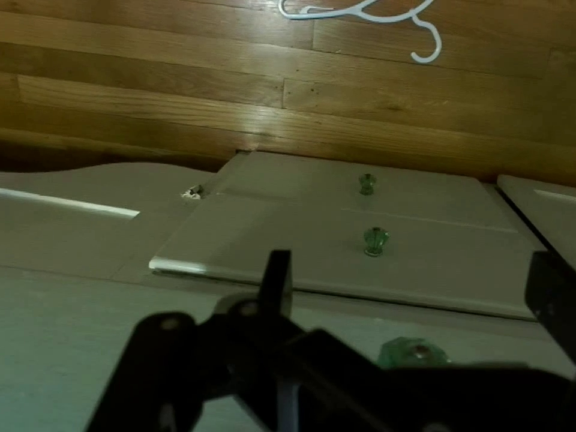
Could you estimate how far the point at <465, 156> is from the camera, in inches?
Looks like 34.3 inches.

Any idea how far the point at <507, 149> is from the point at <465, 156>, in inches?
Straight line: 3.3 inches.

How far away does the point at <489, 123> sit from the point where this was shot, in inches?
It's roughly 33.1 inches from the lens.

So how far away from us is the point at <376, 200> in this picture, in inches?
Approximately 27.0 inches.

